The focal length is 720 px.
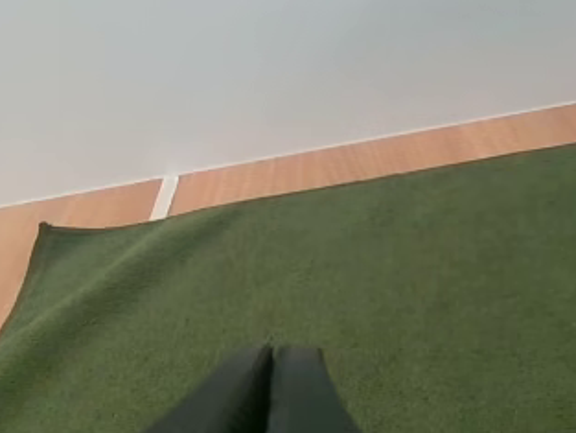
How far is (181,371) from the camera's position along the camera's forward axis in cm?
33.6

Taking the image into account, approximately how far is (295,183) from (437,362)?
7.70 inches

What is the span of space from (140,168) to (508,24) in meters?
0.268

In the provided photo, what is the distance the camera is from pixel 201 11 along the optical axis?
44.8cm

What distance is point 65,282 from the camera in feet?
1.379

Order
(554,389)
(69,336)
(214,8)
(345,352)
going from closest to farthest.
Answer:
(554,389) < (345,352) < (69,336) < (214,8)

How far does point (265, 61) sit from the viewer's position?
1.521 ft

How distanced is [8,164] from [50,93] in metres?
0.068

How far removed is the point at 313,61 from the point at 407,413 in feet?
0.840

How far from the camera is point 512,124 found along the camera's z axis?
463 mm

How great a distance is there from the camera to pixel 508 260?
13.43 inches

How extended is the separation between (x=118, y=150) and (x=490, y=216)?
0.264 m

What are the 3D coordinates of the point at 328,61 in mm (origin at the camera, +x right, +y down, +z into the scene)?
(27, -100, 461)

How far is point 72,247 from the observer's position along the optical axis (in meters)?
0.455

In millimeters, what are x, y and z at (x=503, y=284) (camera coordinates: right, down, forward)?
(101, 32, 328)

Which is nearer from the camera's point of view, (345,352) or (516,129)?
(345,352)

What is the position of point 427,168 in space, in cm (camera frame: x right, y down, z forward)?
(8.6, -2.9, 43.1)

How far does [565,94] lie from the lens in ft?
1.522

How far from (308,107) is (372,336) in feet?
0.673

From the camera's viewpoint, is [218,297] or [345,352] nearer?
[345,352]

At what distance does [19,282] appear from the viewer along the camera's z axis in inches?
17.41

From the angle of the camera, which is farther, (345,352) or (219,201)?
(219,201)

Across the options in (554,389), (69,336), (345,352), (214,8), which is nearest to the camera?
(554,389)
